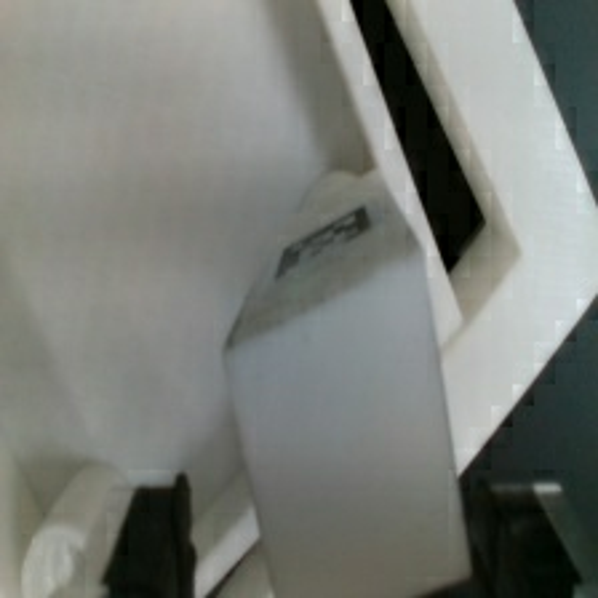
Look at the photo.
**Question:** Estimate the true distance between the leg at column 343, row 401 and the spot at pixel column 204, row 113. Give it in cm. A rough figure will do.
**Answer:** Around 9 centimetres.

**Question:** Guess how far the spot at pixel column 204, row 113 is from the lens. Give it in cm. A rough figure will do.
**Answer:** Around 14 centimetres.

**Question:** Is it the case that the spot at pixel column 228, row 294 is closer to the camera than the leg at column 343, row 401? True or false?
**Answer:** False.

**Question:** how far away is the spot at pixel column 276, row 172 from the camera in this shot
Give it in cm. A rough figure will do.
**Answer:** Around 14 centimetres.

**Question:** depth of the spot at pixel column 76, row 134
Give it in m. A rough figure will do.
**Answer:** Around 0.15 metres.

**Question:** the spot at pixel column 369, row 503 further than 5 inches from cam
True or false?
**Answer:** False.

